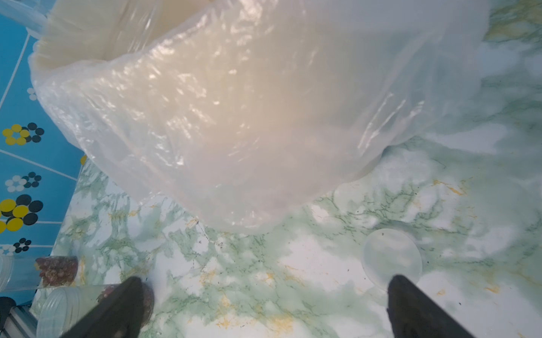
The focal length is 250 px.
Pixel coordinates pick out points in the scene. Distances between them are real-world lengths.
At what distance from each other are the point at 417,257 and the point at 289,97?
246 millimetres

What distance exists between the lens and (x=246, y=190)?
0.114m

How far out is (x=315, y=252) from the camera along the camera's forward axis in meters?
0.307

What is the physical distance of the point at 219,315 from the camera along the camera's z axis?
1.114 feet

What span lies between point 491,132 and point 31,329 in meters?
0.840

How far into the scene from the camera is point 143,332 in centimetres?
38.8

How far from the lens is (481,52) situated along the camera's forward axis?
0.281 metres

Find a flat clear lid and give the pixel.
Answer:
[392, 254]

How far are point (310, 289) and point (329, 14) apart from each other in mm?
284

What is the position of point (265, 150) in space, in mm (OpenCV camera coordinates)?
(-2, -7, 100)

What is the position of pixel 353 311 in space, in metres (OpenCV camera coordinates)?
(0.083, 0.135, 0.277)

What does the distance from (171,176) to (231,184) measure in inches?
1.22

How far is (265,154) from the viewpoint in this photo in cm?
10.1

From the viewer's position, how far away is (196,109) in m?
0.091

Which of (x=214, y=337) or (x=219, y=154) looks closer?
(x=219, y=154)

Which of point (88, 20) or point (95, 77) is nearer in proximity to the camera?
point (95, 77)

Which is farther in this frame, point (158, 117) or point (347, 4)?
point (158, 117)

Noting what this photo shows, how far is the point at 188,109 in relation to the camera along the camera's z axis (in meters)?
0.091
